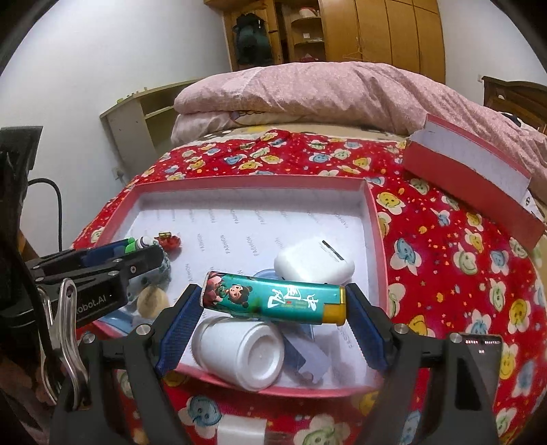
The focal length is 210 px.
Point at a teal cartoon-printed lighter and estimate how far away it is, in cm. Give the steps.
Location: (273, 298)
Edges: (272, 320), (277, 279)
Span in pixels = sqrt((277 - 272)^2 + (320 - 279)^2) = 41 px
Actual span: about 2.2 cm
Depth = focal length * actual span / span in pixels = 210 * 2.2 / 41 = 11.3 cm
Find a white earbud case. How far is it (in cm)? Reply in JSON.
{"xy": [312, 262], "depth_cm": 13.8}
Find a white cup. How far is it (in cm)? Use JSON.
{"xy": [239, 352], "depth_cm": 8.8}
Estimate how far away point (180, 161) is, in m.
0.43
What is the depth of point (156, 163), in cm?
46.6
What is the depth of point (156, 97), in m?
1.08
